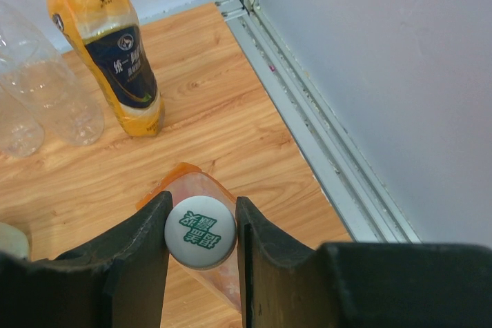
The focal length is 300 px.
Q1. Measuring in pixels up from the bottom edge of the photo, is the larger bottle at pixel (20, 58) at a greater height than the white cap at pixel (201, 229)?
A1. yes

Q2. If I nudge the larger bottle at pixel (20, 58) away from the white cap at pixel (201, 229), which way does it travel in the photo, right or left?
A2. left

Q3. If a text caption were centered exactly between the white cap at pixel (201, 229) and the larger bottle at pixel (20, 58), on which side of the caption would the larger bottle at pixel (20, 58) be: left or right?
A3. left

Q4. If the larger bottle at pixel (20, 58) and the white cap at pixel (201, 229) swapped places, would the larger bottle at pixel (20, 58) look smaller to the camera afterward?
A4. no

